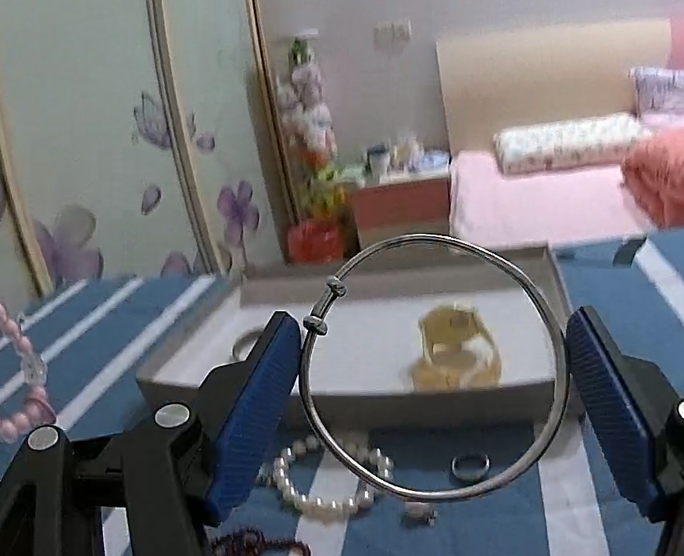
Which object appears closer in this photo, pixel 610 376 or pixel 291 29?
pixel 610 376

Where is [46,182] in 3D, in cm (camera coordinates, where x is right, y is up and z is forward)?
(-77.1, 19.9, 105.7)

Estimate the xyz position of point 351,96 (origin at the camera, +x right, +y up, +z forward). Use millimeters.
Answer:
(30, 873, 2233)

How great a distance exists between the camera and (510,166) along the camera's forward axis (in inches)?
68.30

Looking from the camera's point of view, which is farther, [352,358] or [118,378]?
[118,378]

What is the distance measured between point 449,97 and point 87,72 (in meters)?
1.562

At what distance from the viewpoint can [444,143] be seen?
221.6 centimetres

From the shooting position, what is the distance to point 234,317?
494 mm

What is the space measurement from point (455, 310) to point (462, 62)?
77.74 inches

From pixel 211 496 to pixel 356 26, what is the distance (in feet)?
7.731

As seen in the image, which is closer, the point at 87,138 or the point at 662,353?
the point at 662,353

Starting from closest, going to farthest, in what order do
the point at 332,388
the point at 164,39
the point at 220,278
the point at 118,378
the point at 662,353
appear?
the point at 662,353 → the point at 332,388 → the point at 118,378 → the point at 220,278 → the point at 164,39

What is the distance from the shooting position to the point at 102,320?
1.818ft

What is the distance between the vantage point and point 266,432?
98 mm

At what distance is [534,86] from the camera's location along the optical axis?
1934 mm

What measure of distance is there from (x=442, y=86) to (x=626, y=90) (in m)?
0.877

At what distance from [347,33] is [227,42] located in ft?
1.949

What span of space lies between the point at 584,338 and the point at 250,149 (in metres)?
2.184

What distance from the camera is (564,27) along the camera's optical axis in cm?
179.6

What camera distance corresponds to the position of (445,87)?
6.722ft

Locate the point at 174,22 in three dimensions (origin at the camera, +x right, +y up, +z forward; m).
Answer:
(-0.665, 0.899, 1.541)

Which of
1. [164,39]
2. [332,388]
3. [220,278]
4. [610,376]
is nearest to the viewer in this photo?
[610,376]

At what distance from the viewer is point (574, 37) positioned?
5.891 feet
